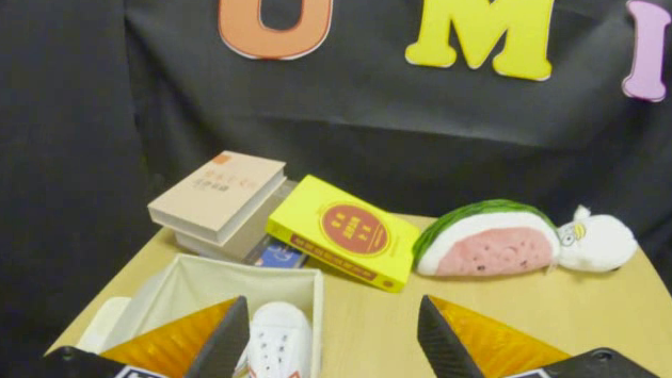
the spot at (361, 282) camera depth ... 60.7 centimetres.
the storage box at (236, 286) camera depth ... 44.4 centimetres.
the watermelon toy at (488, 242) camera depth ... 57.6 centimetres.
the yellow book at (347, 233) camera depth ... 61.2 centimetres.
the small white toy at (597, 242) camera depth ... 53.2 centimetres.
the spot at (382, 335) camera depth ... 49.1 centimetres.
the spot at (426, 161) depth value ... 80.2 centimetres.
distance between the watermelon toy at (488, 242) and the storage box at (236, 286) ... 43.3 centimetres.
